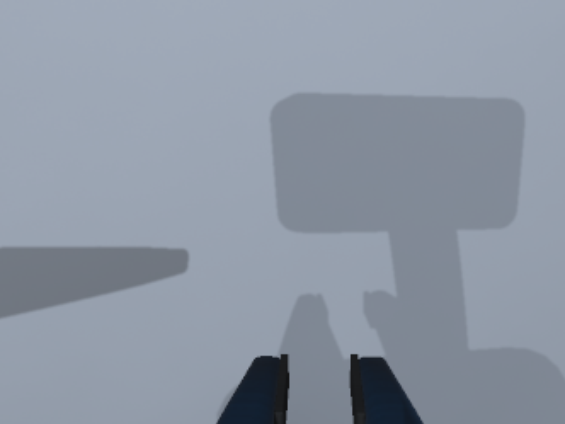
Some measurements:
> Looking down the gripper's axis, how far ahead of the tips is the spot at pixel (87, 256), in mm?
49 mm
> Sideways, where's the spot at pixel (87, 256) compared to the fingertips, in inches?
2.6 in to the left
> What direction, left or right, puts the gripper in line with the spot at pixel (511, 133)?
right
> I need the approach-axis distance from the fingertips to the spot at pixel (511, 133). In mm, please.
77 mm
